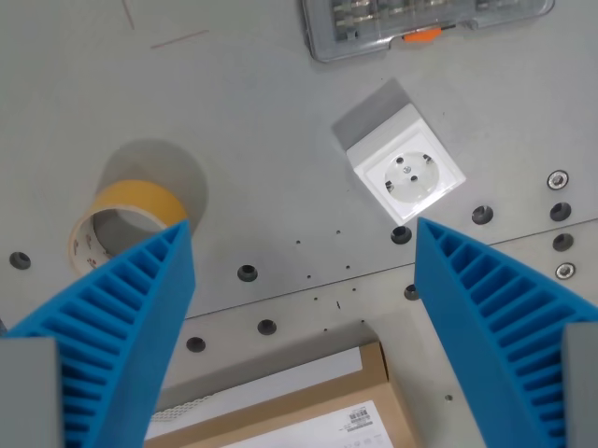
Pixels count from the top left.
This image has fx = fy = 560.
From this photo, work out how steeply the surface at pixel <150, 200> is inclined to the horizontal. around 88°
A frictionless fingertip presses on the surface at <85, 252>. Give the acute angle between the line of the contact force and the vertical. around 86°
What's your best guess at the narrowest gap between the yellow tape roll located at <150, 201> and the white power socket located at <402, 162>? around 5.5 inches
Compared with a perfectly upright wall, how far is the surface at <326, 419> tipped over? around 90°
